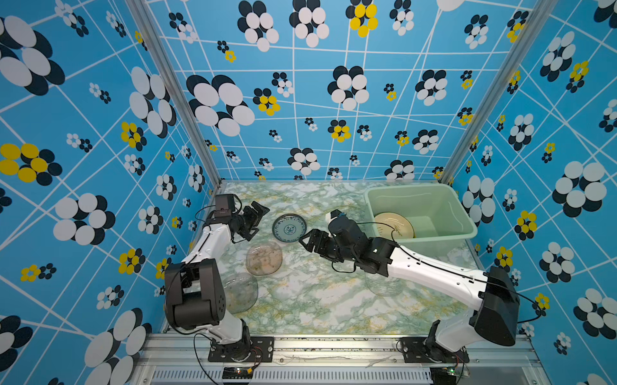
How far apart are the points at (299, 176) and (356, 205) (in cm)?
34.4
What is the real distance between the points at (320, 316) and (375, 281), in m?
0.241
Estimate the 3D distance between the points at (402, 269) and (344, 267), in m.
0.447
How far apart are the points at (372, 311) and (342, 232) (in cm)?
44.1
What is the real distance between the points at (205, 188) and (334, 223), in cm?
84.5
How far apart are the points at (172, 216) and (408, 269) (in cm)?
84.6
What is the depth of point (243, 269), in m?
0.933
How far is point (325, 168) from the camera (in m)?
1.218
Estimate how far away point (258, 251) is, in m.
0.980
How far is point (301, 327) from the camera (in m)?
0.798
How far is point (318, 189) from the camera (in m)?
1.193
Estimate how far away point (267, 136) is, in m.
1.064
